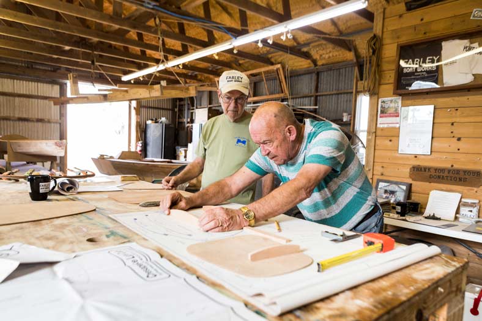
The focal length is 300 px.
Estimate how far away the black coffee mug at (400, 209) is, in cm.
273.6
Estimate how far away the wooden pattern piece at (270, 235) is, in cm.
102.6
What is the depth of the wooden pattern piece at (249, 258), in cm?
79.1
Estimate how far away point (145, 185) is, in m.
2.271
